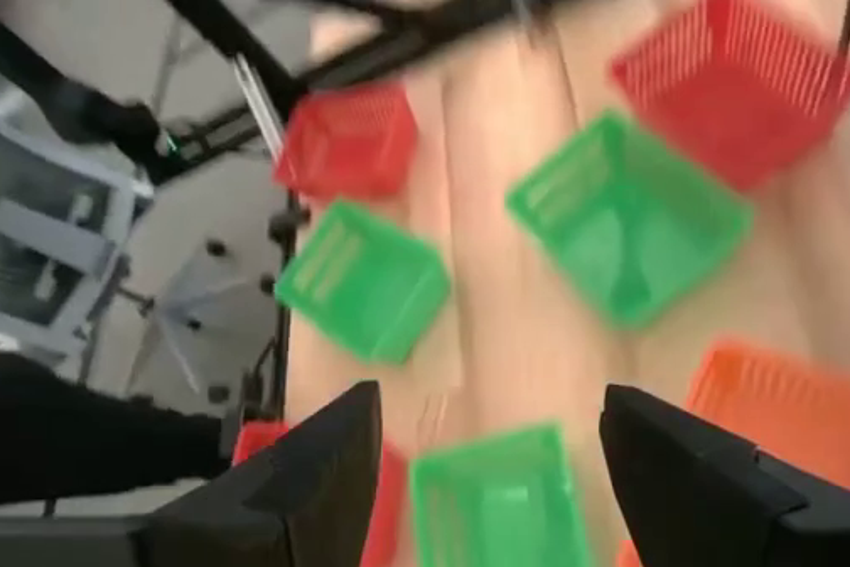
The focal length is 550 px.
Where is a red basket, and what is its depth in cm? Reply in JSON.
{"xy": [737, 85], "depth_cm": 45.3}
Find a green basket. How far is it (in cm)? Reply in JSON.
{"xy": [640, 225], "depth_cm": 44.5}
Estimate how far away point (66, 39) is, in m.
3.68
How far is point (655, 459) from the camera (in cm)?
8.3
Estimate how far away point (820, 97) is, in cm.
40.0
